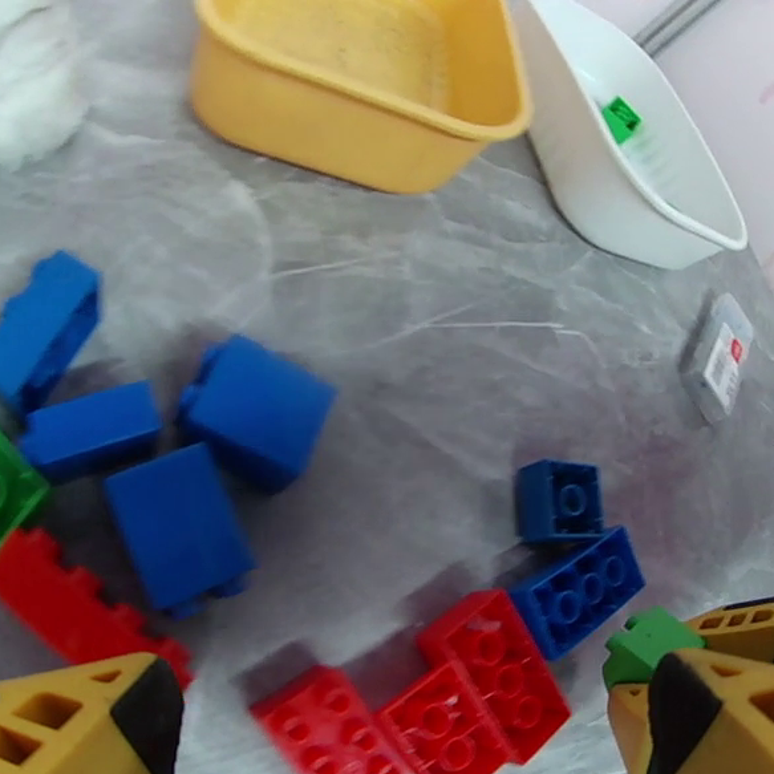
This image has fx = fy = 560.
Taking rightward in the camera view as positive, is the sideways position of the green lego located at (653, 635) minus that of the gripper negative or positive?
Positive.

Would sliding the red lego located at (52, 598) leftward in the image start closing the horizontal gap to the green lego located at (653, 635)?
No.

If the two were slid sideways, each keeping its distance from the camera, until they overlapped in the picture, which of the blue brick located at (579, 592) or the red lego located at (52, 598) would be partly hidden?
The blue brick.

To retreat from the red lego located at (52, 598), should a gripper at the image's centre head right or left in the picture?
Right.

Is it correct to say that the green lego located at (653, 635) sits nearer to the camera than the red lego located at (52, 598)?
No.

